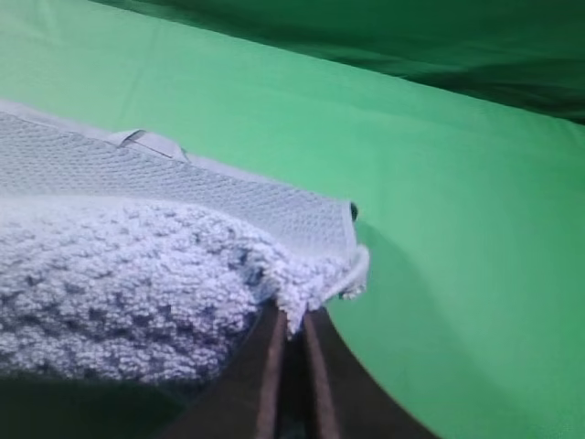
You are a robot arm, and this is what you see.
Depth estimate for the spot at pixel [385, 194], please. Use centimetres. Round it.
42

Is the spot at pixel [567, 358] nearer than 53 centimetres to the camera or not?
yep

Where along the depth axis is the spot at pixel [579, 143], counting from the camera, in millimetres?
461

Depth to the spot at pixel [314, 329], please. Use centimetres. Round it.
10

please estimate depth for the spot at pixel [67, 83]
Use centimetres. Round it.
44

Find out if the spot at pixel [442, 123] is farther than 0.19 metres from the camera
yep

